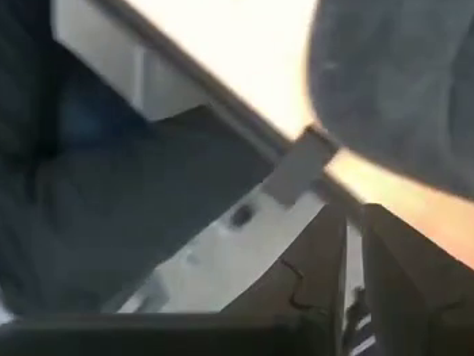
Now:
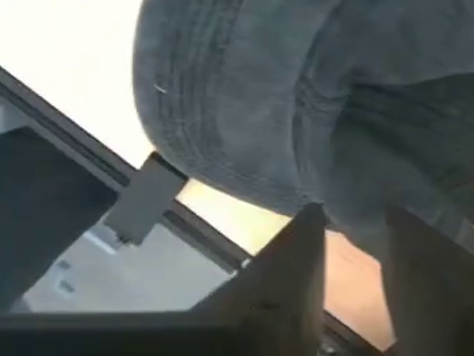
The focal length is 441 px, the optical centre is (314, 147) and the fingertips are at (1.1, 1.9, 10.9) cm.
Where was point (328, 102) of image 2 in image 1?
out of view
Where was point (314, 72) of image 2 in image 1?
out of view
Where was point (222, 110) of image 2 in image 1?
[383, 83]
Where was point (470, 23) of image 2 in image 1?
out of view
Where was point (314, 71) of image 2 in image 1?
out of view
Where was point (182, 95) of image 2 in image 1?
[346, 71]
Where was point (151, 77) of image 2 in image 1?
[322, 55]
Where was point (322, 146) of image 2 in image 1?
out of view
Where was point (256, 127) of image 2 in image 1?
[414, 98]
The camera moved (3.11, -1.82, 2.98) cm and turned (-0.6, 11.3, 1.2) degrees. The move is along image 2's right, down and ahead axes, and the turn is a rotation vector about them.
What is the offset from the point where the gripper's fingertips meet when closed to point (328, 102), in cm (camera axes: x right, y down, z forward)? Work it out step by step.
Same point in image 1: out of view, so can't triangulate
Depth ≈ 18.2 cm
Right of the camera = (x - centre x) * depth / focal length = (328 - 314) * 18.2 / 441 = 0.6 cm
Down from the camera = (y - centre y) * depth / focal length = (102 - 147) * 18.2 / 441 = -1.9 cm
Offset = (right, down, depth) - fingertips = (0.6, -1.9, 18.2) - (1.1, 1.9, 10.9) = (-0.5, -3.8, 7.3) cm
Between the fingers? no
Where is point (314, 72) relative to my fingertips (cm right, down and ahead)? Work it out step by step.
Same point in image 1: out of view, so can't triangulate
Depth ≈ 18.0 cm
Right of the camera = (x - centre x) * depth / focal length = (314 - 314) * 18.0 / 441 = 0.0 cm
Down from the camera = (y - centre y) * depth / focal length = (72 - 147) * 18.0 / 441 = -3.1 cm
Offset = (right, down, depth) - fingertips = (0.0, -3.1, 18.0) - (1.1, 1.9, 10.9) = (-1.1, -5.0, 7.1) cm
Between the fingers? no
